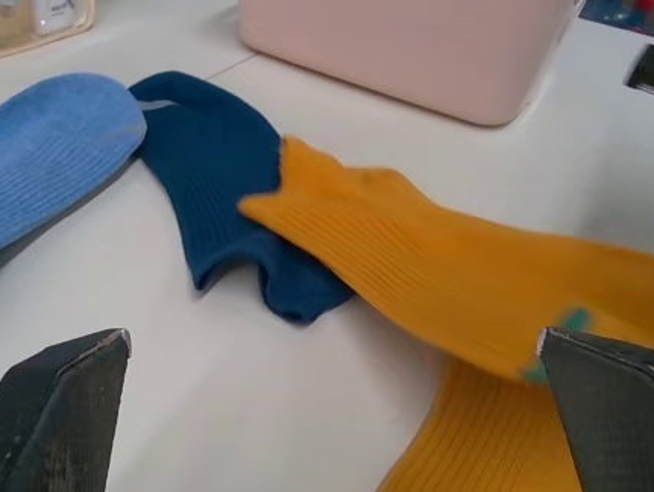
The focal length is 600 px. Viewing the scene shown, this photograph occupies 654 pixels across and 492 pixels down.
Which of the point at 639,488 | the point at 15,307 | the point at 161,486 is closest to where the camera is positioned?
the point at 639,488

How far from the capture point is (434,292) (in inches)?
9.33

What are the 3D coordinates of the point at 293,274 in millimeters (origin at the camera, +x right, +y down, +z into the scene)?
(-14, 12, 247)

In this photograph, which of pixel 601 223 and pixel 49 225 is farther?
pixel 601 223

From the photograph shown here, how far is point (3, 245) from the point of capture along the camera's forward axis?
9.46 inches

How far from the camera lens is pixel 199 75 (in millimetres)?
410

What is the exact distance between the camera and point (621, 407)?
0.262 feet

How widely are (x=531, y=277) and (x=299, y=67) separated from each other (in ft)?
0.85

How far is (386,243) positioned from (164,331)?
3.89 inches

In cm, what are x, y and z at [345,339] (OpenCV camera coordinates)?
(0.7, 3.6, 23.0)

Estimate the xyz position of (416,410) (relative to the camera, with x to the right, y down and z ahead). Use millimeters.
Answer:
(31, 57, 208)

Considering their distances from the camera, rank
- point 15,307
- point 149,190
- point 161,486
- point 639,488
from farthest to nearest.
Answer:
point 149,190
point 15,307
point 161,486
point 639,488

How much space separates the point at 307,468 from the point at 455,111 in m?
0.29

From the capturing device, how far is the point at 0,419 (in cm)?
6.3

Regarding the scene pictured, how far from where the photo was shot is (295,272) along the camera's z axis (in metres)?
0.25

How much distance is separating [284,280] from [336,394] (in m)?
0.06

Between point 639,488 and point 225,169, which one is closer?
point 639,488

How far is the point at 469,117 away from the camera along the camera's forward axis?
405 mm

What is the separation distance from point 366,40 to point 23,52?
9.23 inches

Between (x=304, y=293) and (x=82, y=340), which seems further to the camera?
(x=304, y=293)

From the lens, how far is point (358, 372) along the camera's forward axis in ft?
0.72

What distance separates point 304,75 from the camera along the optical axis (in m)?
0.43

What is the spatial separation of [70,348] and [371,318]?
16.9 cm
